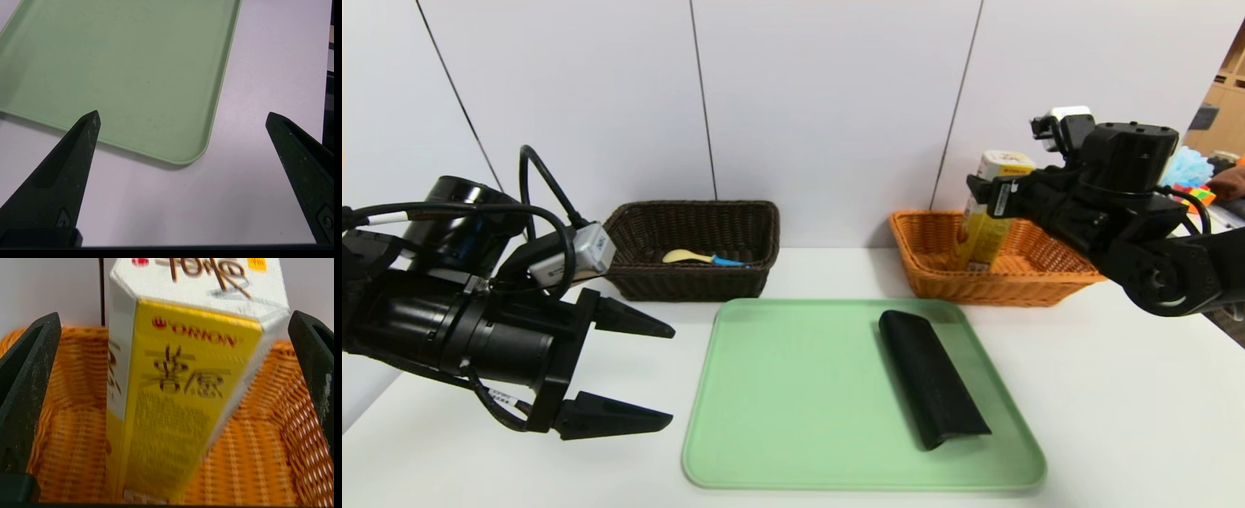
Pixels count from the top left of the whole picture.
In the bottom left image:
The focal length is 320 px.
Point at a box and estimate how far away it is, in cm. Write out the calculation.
Pixel: (183, 377)
Opposite edges: (108, 355), (259, 366)
Size in pixels = √((259 − 108)² + (366 − 355)²) = 151 px
Real size ≈ 5.9 cm
Depth = focal length × real size ÷ size in pixels = 320 × 5.9 ÷ 151 = 12.5 cm
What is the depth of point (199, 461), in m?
0.164
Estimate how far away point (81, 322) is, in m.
0.294
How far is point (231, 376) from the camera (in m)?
0.114
